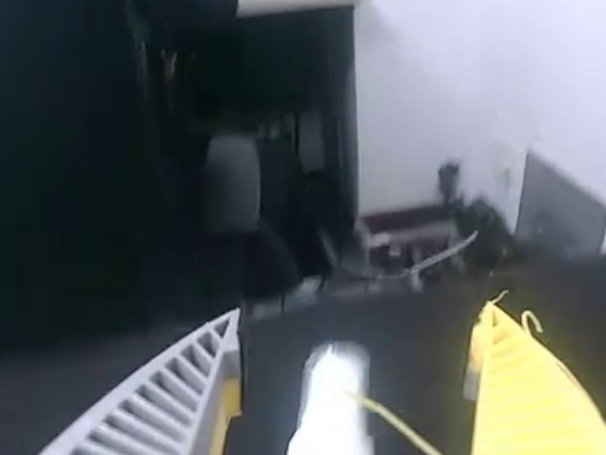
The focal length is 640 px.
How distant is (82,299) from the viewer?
1.708ft

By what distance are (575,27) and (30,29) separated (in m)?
0.78

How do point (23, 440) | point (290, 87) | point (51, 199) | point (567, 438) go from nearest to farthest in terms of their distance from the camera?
point (567, 438) < point (23, 440) < point (51, 199) < point (290, 87)

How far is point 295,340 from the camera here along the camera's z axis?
34.5 centimetres

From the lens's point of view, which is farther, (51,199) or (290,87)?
(290,87)

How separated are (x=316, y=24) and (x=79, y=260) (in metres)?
0.91

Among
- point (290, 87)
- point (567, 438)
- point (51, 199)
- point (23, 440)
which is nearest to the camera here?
point (567, 438)

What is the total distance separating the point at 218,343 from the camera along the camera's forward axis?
0.12 m

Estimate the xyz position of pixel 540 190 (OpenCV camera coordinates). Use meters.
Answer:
(0.421, -0.065, 1.136)

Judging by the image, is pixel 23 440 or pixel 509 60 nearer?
pixel 23 440

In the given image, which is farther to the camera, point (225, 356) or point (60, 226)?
point (60, 226)

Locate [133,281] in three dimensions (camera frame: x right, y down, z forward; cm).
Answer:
(-13.7, 4.4, 52.7)

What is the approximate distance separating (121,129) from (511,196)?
0.93 metres

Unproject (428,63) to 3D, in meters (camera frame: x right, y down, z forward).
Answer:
(0.272, -0.357, 1.391)

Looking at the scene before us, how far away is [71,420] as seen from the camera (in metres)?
0.31

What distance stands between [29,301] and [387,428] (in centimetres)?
33.8

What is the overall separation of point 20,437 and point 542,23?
96.4 centimetres

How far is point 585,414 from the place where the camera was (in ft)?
0.31

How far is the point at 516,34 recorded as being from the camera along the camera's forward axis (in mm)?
1090

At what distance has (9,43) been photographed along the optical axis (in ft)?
1.43

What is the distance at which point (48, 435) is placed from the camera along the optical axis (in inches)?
11.91

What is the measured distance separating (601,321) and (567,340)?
0.03 m

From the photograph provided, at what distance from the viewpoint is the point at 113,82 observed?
0.46 meters
